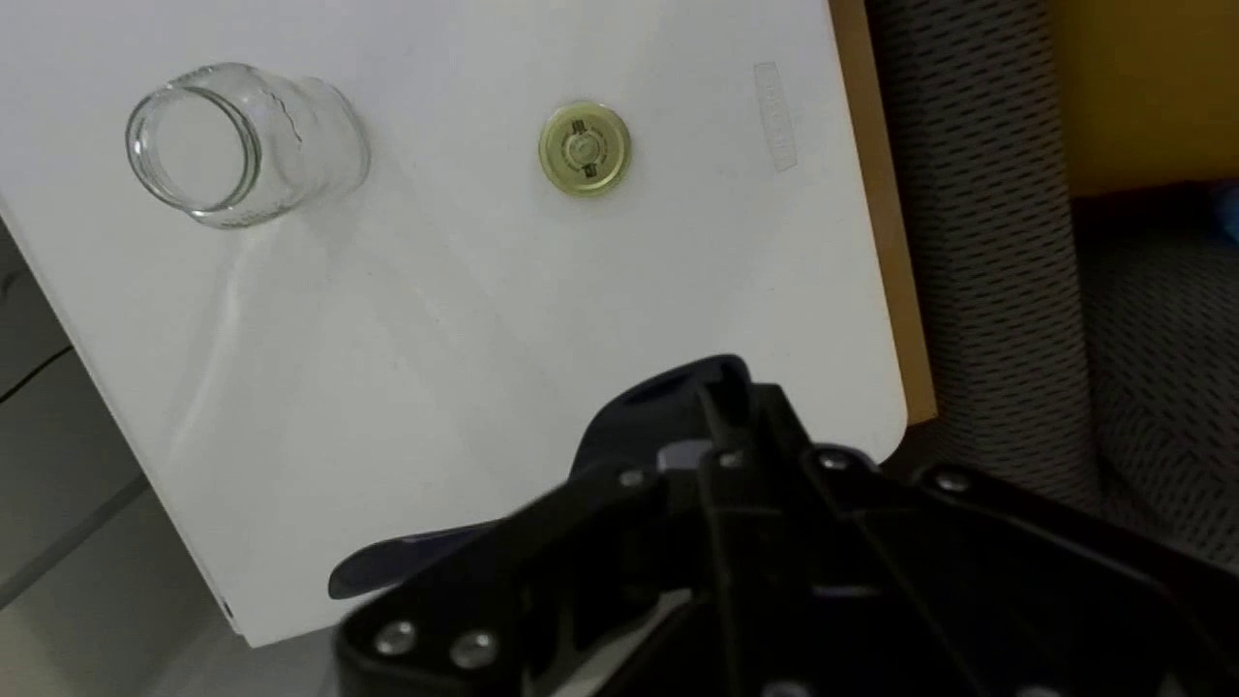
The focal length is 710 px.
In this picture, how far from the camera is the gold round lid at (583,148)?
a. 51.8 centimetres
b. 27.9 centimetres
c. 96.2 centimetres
a.
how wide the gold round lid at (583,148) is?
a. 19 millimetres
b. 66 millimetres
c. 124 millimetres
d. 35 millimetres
b.
